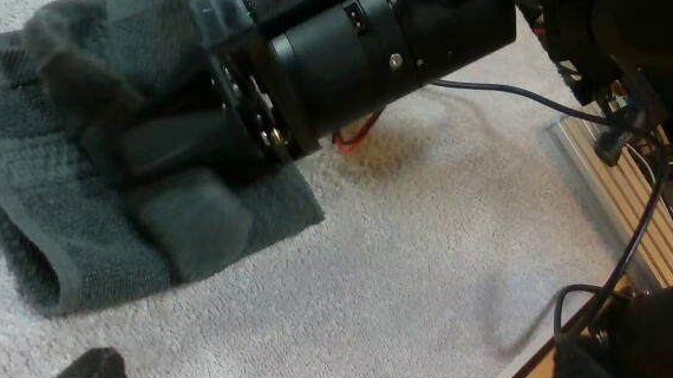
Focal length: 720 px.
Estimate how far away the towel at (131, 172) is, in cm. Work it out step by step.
Physical size ~ 14.9 cm
Edge pixels: (50, 5), (184, 281)
Size in pixels = sqrt((184 - 50)**2 + (281 - 5)**2) = 307 px
Depth = focal length * physical size / size in pixels = 720 * 14.9 / 307 = 34.9 cm
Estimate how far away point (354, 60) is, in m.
0.281
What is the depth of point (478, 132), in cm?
53.1
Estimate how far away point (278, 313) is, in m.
0.364
